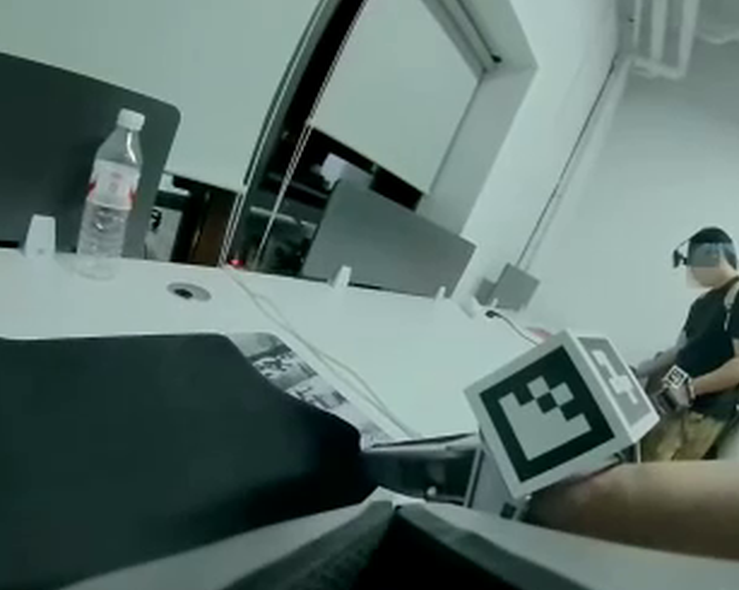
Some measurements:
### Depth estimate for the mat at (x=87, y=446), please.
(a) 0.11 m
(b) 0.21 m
(b) 0.21 m

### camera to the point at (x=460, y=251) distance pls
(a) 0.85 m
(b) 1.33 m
(b) 1.33 m

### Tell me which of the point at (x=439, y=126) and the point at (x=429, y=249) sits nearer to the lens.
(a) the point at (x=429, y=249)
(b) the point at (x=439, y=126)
(a) the point at (x=429, y=249)

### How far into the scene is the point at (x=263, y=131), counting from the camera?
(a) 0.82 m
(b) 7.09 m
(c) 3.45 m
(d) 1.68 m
(a) 0.82 m

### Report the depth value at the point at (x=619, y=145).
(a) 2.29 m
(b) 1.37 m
(a) 2.29 m

